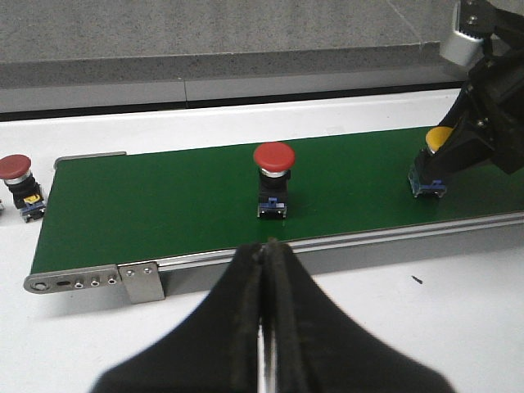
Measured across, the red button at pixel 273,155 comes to 1.5 inches.
